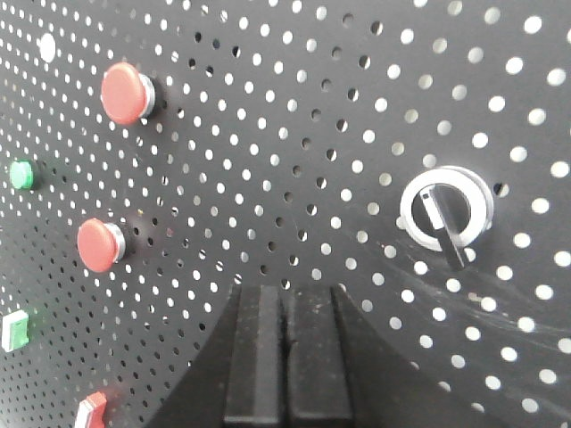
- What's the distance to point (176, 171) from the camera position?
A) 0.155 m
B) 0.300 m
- B) 0.300 m
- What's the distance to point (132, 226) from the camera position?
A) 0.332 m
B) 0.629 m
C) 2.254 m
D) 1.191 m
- A) 0.332 m
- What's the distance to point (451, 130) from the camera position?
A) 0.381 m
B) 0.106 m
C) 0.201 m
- C) 0.201 m
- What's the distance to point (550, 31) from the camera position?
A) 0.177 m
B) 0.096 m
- A) 0.177 m
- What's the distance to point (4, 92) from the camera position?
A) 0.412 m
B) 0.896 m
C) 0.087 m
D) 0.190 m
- A) 0.412 m
